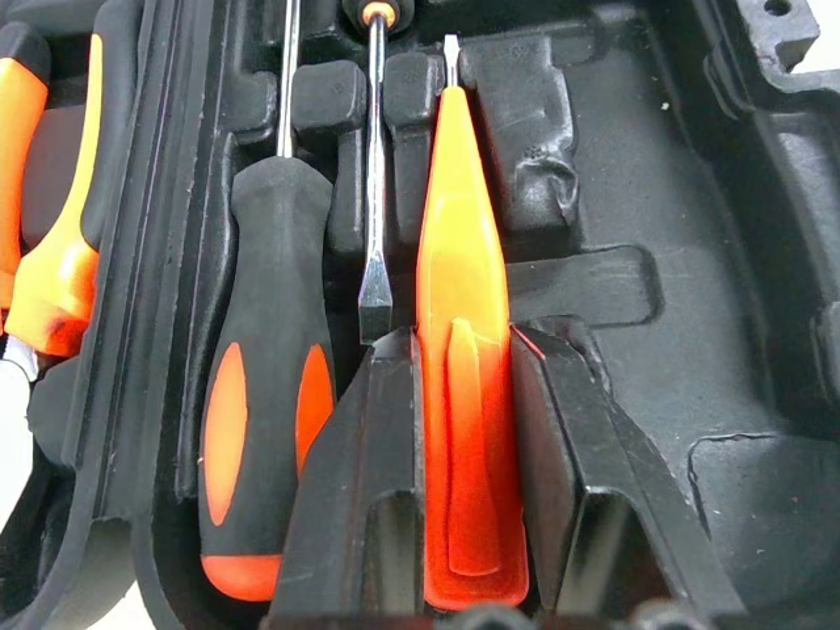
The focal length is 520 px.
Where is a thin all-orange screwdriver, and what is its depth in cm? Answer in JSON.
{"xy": [462, 395], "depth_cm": 8.5}
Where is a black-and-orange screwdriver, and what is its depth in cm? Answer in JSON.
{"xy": [264, 395], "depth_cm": 9.5}
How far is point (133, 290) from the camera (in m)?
0.11
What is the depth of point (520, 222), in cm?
10.9
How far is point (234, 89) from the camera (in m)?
0.13
